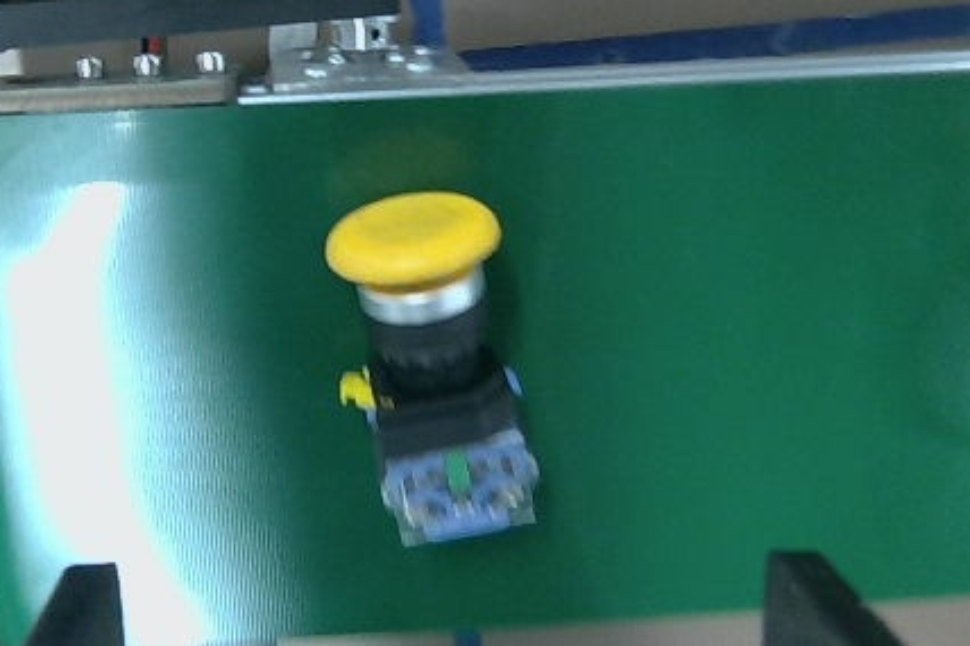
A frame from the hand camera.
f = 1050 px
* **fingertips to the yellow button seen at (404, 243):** 3.8 inches
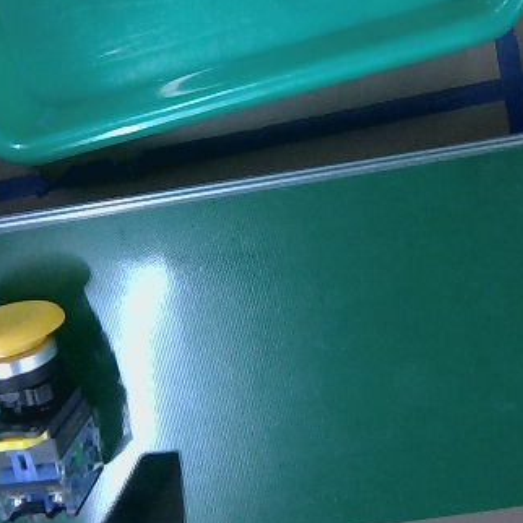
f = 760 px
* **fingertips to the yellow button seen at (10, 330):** 7.1 inches
